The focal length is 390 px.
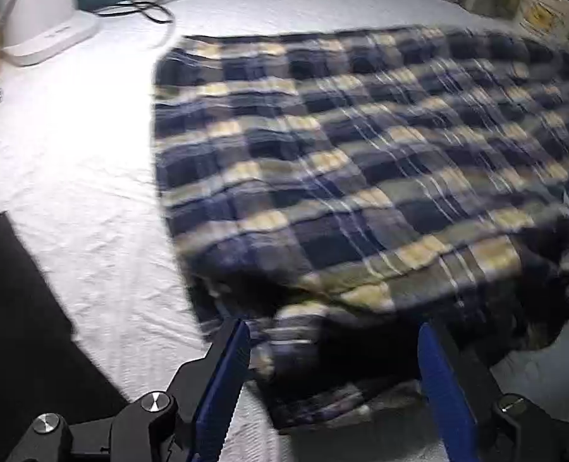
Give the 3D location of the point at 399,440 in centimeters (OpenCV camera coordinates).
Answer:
(4.3, 8.4, 13.3)

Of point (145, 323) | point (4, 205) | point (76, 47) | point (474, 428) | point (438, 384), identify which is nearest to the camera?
point (474, 428)

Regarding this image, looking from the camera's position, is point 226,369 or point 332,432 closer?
point 226,369

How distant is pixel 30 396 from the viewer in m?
0.124

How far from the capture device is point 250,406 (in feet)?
0.460

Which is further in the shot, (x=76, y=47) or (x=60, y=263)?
(x=76, y=47)

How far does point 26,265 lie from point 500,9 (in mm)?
647

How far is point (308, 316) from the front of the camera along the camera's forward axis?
0.121m

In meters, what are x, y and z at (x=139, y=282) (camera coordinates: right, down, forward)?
(-0.067, 0.023, 0.167)

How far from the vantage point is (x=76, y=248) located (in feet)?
0.569

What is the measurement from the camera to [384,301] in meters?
0.119

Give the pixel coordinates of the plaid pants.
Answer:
(363, 178)

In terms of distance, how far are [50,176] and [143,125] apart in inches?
2.73

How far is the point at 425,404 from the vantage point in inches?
5.58

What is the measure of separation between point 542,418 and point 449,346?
0.113 feet

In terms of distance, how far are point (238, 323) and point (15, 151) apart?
213 mm

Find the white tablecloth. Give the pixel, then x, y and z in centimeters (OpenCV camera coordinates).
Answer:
(84,165), at (-12.1, -3.8, 20.8)

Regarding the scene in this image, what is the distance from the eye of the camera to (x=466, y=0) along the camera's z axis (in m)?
0.466

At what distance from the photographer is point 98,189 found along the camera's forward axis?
0.197 metres
